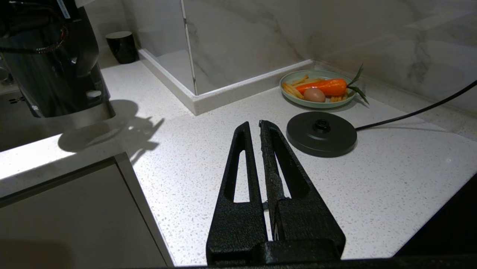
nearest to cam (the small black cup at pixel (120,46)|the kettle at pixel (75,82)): The kettle.
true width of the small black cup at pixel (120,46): 8.7 cm.
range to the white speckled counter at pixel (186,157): 47.7 cm.
